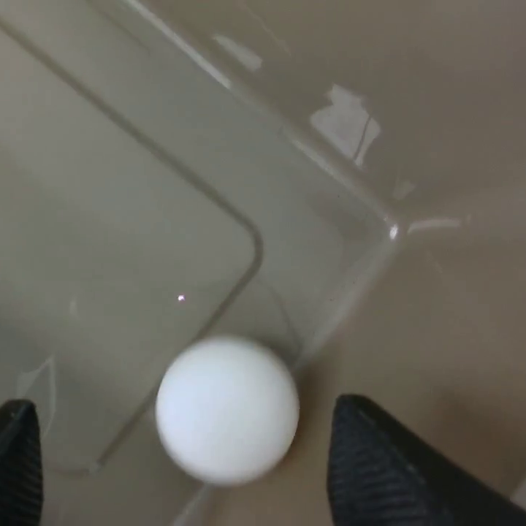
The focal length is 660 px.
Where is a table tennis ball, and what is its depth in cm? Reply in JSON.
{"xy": [226, 395], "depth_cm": 17.2}
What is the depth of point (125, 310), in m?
0.21
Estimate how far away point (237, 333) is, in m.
0.21
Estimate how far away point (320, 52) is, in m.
0.19
